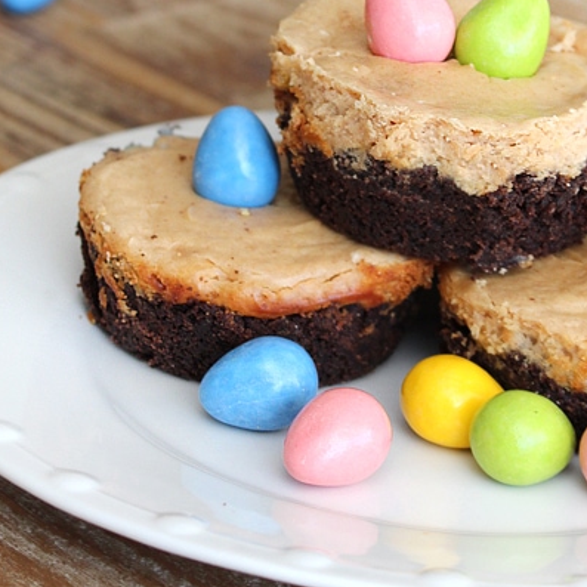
Can you estimate how wide the green candy egg at (521, 438) actually is? Report lengths in cm. Roughly is fine. 2 cm
How wide do my fingers need to spread to hold the speckled candy egg at (259, 385)? Report lengths in cm. Roughly is fine. 2 cm
